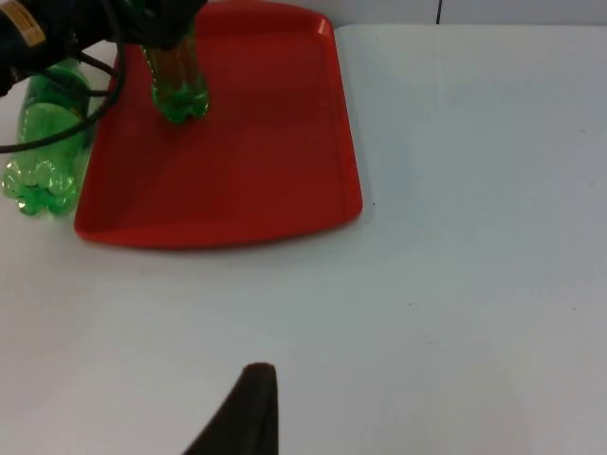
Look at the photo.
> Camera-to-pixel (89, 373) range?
16.9 inches.
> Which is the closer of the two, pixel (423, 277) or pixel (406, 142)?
Pixel (423, 277).
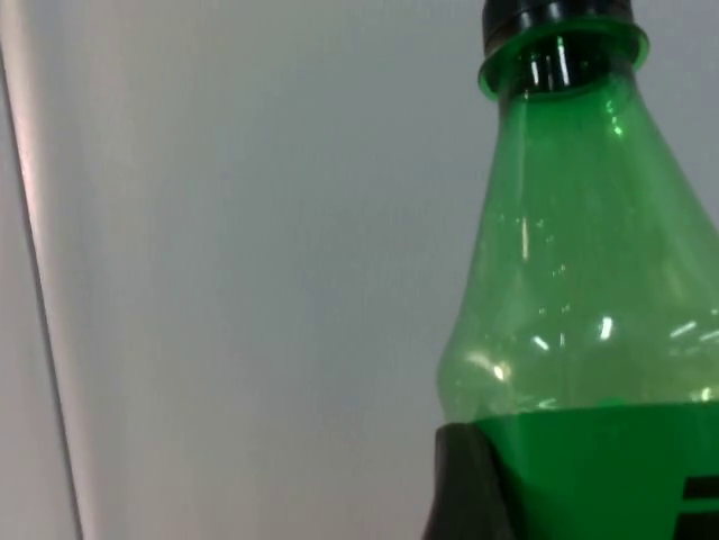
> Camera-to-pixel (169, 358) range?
10.6 inches.
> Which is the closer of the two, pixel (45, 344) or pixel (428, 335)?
Pixel (428, 335).
